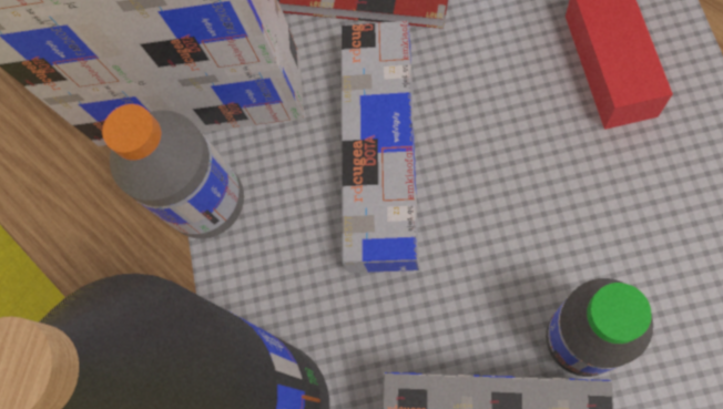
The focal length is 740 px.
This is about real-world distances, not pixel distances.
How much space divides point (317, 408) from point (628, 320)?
0.192 meters

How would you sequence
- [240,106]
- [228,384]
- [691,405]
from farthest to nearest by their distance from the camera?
1. [240,106]
2. [691,405]
3. [228,384]

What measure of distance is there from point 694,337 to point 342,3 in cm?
34.9

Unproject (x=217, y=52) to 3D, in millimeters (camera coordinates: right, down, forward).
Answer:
(-90, -95, 458)

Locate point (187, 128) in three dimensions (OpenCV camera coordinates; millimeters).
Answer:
(-108, -48, 458)

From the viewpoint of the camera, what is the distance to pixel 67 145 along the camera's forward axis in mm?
584

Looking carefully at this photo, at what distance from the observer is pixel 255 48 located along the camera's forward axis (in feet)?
1.500

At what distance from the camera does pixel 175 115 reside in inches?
18.21

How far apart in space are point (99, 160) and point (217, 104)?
0.119 m

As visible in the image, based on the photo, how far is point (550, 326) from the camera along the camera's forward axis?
1.554ft

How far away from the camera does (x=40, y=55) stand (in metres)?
0.444

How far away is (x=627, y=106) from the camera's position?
0.500 m

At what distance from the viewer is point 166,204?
1.524 ft

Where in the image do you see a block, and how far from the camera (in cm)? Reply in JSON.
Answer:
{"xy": [617, 52], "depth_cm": 50.9}

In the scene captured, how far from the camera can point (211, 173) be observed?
1.568 feet

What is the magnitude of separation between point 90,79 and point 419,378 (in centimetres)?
28.2

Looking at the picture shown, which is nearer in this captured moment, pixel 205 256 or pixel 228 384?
pixel 228 384

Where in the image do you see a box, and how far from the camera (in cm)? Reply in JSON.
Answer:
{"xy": [122, 16], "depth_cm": 41.1}

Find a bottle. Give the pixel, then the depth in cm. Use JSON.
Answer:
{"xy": [600, 327], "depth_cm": 38.0}
